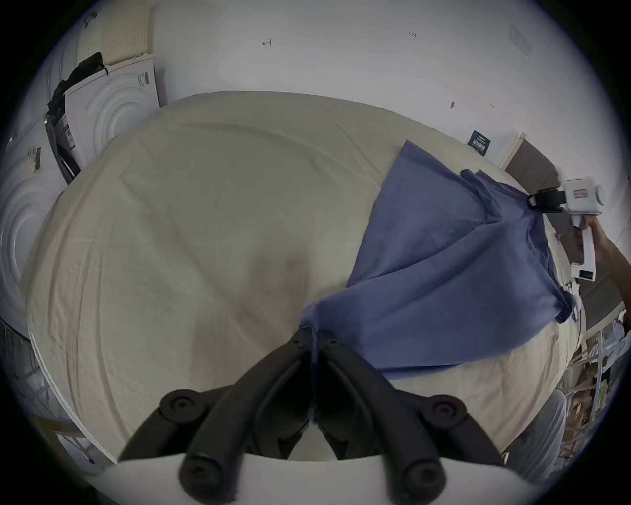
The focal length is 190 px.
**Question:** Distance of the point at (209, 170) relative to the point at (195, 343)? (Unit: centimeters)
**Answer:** Around 20.3 cm.

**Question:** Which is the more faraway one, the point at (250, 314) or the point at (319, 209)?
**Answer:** It would be the point at (319, 209).

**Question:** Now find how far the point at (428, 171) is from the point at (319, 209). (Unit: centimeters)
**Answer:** My estimate is 24.9 cm.

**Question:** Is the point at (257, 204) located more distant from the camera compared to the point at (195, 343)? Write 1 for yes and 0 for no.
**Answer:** 1

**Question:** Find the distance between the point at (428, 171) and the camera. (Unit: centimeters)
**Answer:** Looks like 28.2 cm.

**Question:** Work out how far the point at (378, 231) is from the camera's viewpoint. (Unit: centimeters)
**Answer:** It's roughly 18.8 cm from the lens.

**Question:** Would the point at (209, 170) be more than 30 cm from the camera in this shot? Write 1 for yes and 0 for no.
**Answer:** 0

